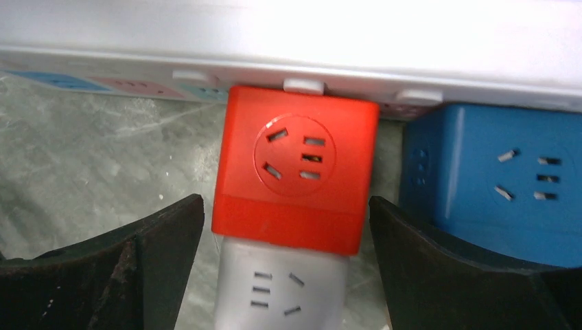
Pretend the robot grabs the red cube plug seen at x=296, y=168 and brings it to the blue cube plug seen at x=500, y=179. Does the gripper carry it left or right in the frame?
right
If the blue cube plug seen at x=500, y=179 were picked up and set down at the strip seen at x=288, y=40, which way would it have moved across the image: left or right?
left
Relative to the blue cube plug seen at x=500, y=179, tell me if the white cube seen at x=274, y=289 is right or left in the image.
left
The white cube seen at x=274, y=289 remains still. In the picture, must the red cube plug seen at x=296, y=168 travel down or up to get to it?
down
